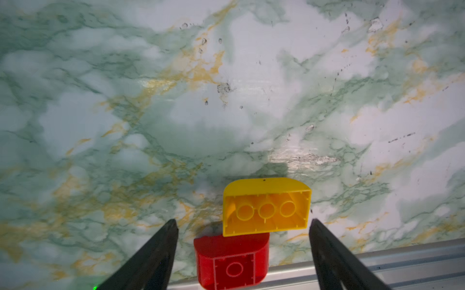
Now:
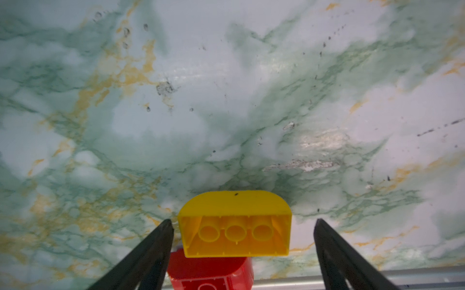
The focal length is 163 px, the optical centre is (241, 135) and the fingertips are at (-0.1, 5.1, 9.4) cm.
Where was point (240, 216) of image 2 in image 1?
[273, 195]
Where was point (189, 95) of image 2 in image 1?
[242, 95]
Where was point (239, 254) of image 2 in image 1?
[268, 229]
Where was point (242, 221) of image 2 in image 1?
[273, 200]
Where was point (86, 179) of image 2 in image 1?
[128, 162]
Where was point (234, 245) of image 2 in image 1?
[263, 222]
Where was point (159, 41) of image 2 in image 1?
[228, 52]
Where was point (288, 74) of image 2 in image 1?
[313, 90]
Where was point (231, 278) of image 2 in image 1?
[259, 254]
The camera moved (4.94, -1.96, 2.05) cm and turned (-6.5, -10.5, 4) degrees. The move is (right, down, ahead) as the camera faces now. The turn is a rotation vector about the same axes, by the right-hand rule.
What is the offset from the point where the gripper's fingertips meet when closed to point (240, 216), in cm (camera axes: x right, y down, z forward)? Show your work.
Same point in image 1: (273, 195)
Lens distortion: small
With the camera's turn undone = (273, 195) rotated by (6.5, 10.5, -4) degrees = (307, 174)
Parallax in x = 307 - 240 = 67 px
Pixels from centre = 307 - 241 = 66 px
Depth = (focal length · move right - pixels from centre · move ahead) / parallax = (163 · 4.94 - 66 · 2.05) / 67 = (805.22 - 135.3) / 67 = 669.92 / 67 = 10.0 cm
Right of the camera ≈ -0.1 cm
Down from the camera ≈ 4.7 cm
From the fingertips = (right, down, depth) - fingertips = (-0.1, 4.7, 10.0) - (-0.1, 5.1, 9.4) = (0.0, -0.4, 0.6) cm
If I closed now, would that point be between the fingertips? maybe
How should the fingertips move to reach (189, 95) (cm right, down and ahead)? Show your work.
Same point in image 1: (242, 95)
Lens distortion: small
With the camera's turn undone = (242, 95) rotated by (6.5, 10.5, -4) degrees = (269, 73)
Parallax in x = 269 - 189 = 80 px
Pixels from centre = 269 - 241 = 28 px
Depth = (focal length · move right - pixels from centre · move ahead) / parallax = (163 · 4.94 - 28 · 2.05) / 80 = (805.22 - 57.4) / 80 = 747.82 / 80 = 9.3 cm
Right of the camera ≈ -3.0 cm
Down from the camera ≈ -2.1 cm
From the fingertips = (right, down, depth) - fingertips = (-3.0, -2.1, 9.3) - (-0.1, 5.1, 9.4) = (-2.9, -7.2, -0.1) cm
If I closed now, would that point be between the fingertips? no
